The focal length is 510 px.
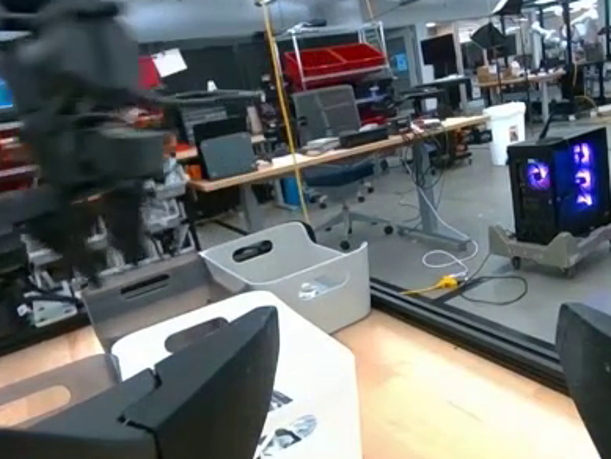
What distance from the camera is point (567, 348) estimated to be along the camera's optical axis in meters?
0.095

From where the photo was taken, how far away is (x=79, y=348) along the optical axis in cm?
67.1

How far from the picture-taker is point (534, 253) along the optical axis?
7.898 ft

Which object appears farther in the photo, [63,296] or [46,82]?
[63,296]

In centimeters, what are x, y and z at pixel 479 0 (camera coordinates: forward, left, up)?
(454.9, -162.3, 212.6)

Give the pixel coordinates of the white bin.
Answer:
[285,376]

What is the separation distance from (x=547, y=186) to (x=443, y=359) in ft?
7.128

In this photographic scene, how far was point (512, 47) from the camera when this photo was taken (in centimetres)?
421.1

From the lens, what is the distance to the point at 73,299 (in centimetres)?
77.8

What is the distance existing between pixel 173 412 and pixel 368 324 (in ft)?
1.653

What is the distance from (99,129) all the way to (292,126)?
2.588 meters

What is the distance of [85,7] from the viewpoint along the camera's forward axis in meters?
0.398

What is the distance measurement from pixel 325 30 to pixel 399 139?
2.242 metres

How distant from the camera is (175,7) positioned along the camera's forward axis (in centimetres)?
449.3

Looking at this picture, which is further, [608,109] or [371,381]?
[608,109]

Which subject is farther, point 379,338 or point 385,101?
point 385,101

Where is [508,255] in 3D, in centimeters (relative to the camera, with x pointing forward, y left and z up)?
(254.3, -106.3, -13.6)

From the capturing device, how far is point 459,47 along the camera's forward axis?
4.348 metres
